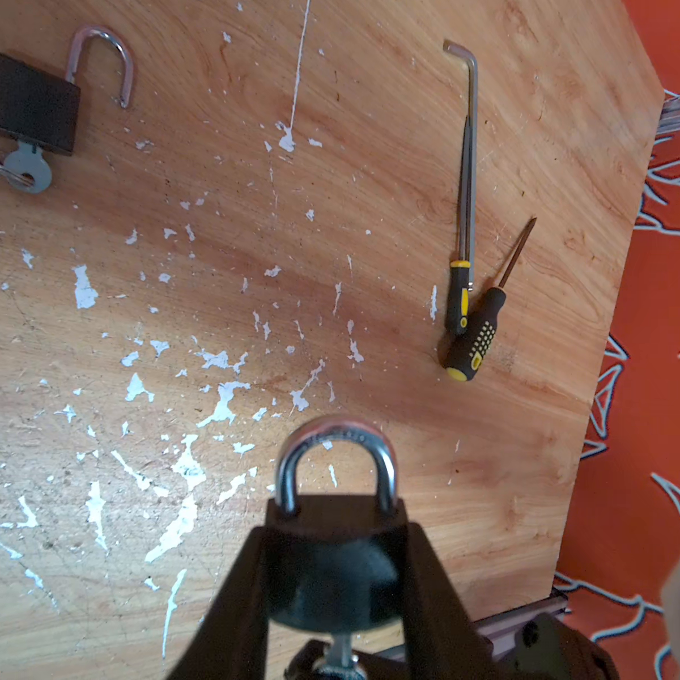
> Is the dark metal padlock at (336,548) small enough across to fit a 0.58 inches opening?
[A] No [B] Yes
A
> Give the depth of the dark metal padlock at (336,548) relative to the camera.
[A] 5.5 inches [B] 3.2 inches
B
> Give me the depth of the silver shackle at (328,428).
[A] 3.3 inches [B] 1.9 inches
A
> What would a ruler say the dark metal padlock at (336,548) is, lengthwise?
[A] 1.2 inches [B] 2.8 inches [C] 1.8 inches [D] 0.8 inches
C
